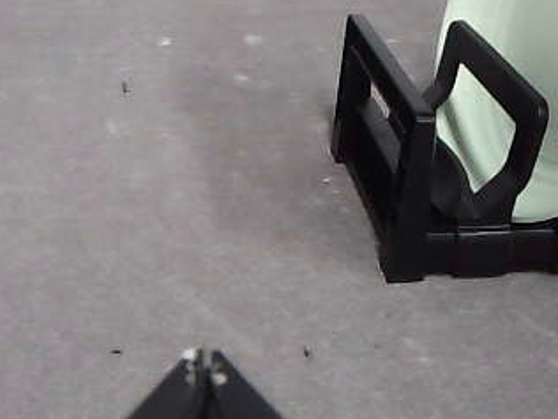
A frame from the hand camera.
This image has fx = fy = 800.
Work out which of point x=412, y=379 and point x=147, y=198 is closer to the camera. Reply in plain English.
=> Depth-wise, of point x=412, y=379 and point x=147, y=198, the nearer is point x=412, y=379.
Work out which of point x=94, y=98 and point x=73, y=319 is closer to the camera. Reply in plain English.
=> Depth-wise, of point x=94, y=98 and point x=73, y=319, the nearer is point x=73, y=319.
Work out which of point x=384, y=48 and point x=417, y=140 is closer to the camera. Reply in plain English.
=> Depth-wise, of point x=384, y=48 and point x=417, y=140, the nearer is point x=417, y=140.
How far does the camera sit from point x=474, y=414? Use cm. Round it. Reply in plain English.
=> From where the picture was taken, point x=474, y=414 is about 28 centimetres away.
